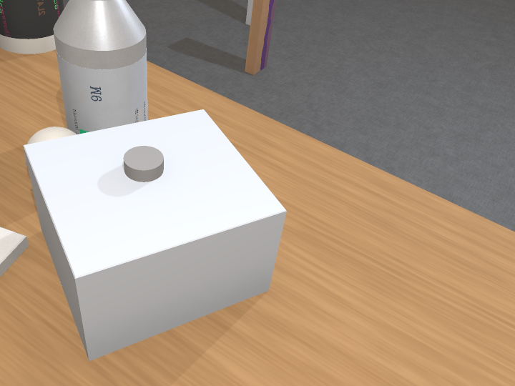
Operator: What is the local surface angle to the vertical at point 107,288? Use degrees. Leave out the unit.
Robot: 0
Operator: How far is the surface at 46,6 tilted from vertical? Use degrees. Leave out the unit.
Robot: 0
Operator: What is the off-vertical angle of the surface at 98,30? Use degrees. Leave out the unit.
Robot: 32
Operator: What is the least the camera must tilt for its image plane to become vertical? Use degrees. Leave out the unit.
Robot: 42
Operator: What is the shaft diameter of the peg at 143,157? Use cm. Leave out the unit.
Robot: 2
